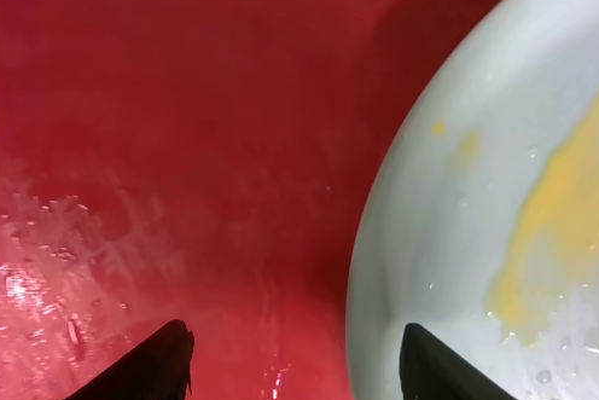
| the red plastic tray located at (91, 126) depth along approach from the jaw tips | 4.7 cm |
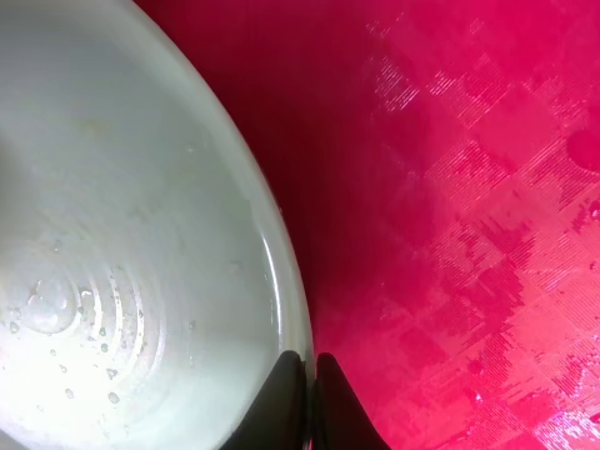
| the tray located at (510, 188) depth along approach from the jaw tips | 1.0 cm |
